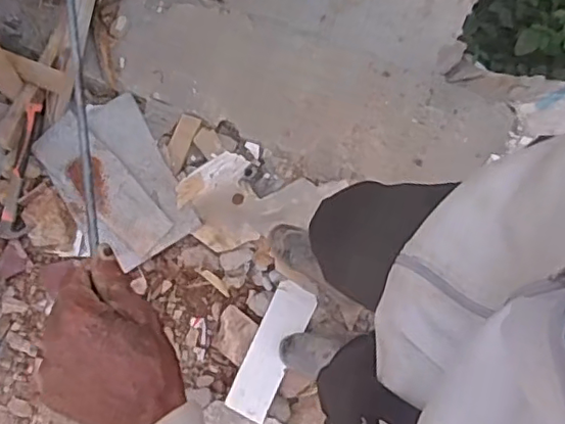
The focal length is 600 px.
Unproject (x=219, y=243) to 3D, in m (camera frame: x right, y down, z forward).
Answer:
(-0.155, 0.076, 1.452)

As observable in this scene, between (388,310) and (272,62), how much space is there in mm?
1214

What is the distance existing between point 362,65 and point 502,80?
19.74 inches

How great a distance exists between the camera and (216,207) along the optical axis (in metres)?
1.469

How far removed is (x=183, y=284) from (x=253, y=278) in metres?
0.173

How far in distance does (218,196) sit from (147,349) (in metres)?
1.105

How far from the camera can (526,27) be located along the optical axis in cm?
199.8

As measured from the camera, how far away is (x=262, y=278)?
1469 mm

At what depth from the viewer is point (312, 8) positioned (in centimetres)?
197.0

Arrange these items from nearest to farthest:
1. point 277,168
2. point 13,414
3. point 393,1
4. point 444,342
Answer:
point 444,342, point 13,414, point 277,168, point 393,1

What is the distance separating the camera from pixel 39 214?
4.542 feet

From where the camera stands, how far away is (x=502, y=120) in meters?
1.635

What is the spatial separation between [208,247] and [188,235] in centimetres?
5.9

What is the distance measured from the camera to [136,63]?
4.992ft

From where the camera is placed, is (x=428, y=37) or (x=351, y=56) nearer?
(x=351, y=56)

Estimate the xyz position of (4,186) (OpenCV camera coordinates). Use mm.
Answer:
(-669, -61, 1373)

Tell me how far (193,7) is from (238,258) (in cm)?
69.0

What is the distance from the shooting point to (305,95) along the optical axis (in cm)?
158.3

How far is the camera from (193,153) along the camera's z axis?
1.511 metres

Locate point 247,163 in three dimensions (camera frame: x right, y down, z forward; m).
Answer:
(-0.090, -0.122, 1.518)

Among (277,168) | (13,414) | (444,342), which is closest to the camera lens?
(444,342)

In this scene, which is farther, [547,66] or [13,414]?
[547,66]

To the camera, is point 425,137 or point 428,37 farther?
point 428,37
